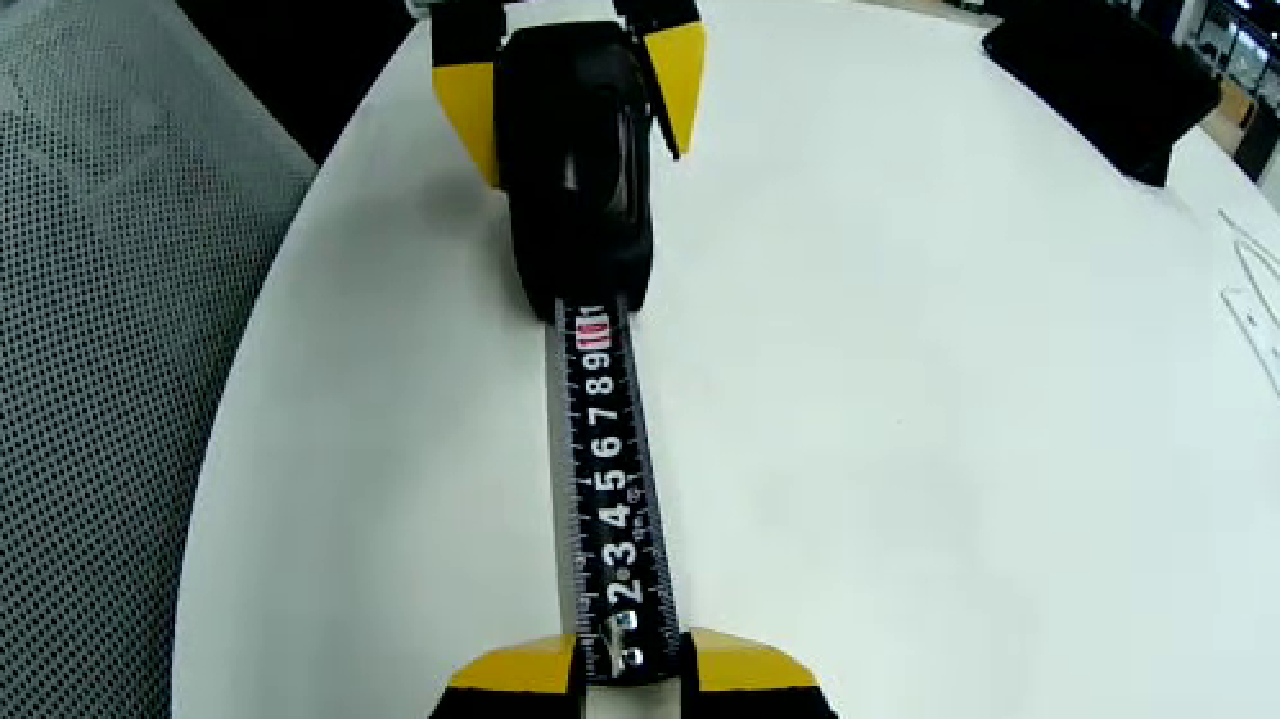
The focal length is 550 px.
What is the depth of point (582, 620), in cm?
12.1
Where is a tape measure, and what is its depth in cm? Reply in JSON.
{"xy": [628, 630], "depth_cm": 11.9}
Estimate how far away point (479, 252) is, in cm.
21.0
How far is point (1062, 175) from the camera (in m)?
0.253
